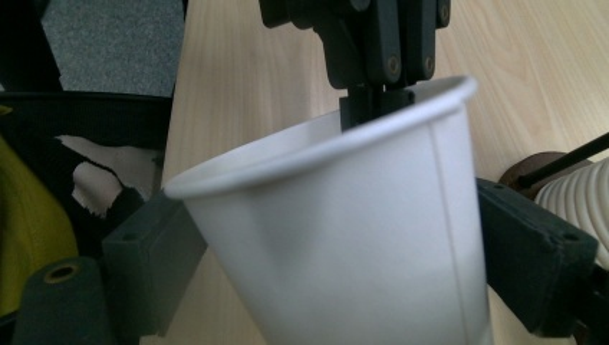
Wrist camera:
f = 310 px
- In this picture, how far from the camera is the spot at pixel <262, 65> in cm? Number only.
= 20.4
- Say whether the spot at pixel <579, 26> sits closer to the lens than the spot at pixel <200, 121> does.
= No
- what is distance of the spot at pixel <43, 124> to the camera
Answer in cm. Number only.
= 29.8
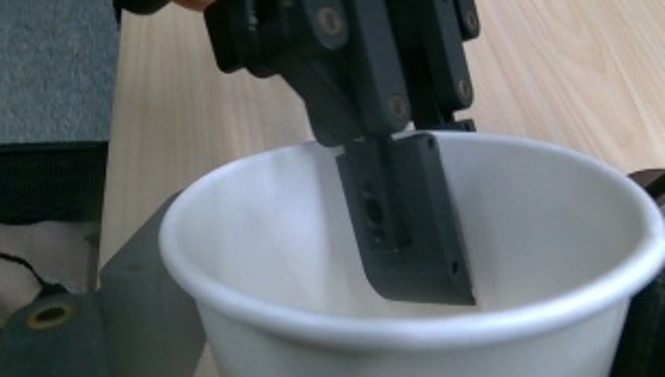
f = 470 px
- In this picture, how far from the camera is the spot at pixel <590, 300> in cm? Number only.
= 5.1
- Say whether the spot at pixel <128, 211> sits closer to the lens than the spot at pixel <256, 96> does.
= Yes
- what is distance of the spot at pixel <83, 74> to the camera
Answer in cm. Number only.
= 99.9
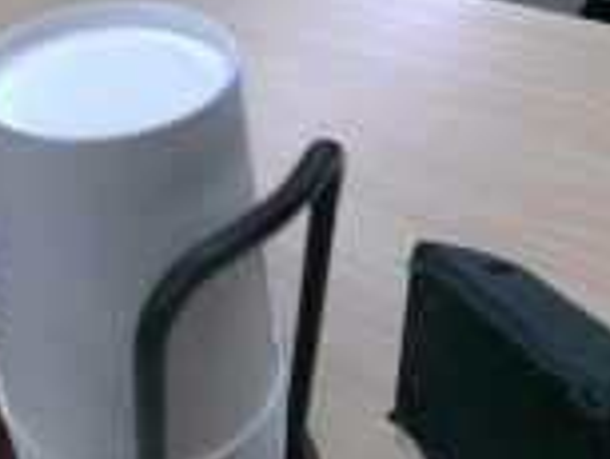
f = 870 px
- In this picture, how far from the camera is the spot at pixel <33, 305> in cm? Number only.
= 17.6
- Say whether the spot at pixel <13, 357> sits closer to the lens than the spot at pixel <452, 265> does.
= No
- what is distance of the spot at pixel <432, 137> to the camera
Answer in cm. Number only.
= 41.9
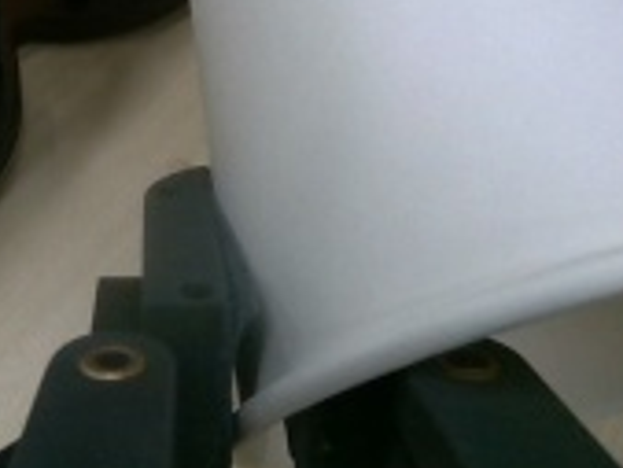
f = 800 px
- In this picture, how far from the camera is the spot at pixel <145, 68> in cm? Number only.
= 22.1
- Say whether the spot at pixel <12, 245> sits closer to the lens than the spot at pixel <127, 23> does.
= Yes
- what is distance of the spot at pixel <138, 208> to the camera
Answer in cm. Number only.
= 19.5
